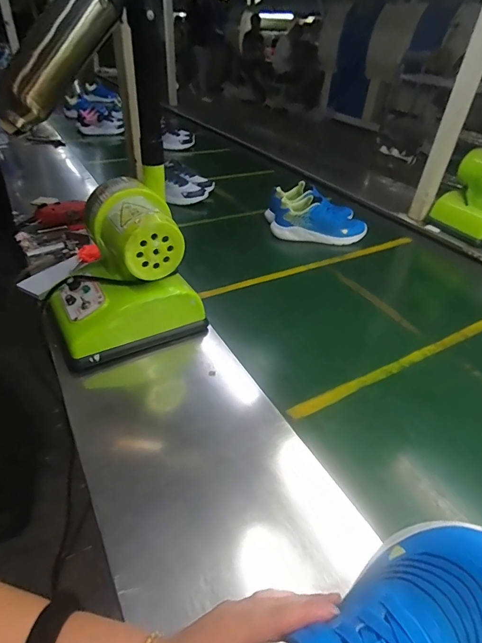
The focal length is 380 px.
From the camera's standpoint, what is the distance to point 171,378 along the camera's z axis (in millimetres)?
717

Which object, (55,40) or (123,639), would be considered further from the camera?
(55,40)

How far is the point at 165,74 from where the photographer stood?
6.733ft

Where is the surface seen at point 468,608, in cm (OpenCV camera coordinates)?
(13.6, 17.1, 23.0)

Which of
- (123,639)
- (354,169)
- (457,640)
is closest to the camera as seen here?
(457,640)

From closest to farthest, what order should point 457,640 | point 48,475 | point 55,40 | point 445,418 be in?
point 457,640 → point 55,40 → point 445,418 → point 48,475

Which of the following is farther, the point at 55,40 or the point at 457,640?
the point at 55,40

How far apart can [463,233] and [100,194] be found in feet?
3.06

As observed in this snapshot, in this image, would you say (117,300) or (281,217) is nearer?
(117,300)

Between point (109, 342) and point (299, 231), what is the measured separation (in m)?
0.64

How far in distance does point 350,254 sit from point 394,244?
14.8 centimetres

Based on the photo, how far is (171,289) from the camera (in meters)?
0.62

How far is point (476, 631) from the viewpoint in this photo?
224 millimetres

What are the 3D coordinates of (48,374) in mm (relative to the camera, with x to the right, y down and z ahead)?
(-781, 211, 1529)

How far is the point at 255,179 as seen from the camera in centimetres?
142.9

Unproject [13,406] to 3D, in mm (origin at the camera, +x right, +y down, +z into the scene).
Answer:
(-890, 328, 1468)

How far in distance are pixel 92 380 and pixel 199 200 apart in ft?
2.53

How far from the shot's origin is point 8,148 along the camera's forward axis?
1503 mm

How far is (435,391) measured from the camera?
650 mm

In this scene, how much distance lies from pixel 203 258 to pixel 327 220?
0.36m

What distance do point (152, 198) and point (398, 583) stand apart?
0.56 meters

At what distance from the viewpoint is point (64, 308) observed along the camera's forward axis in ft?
1.96

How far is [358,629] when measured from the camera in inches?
9.52
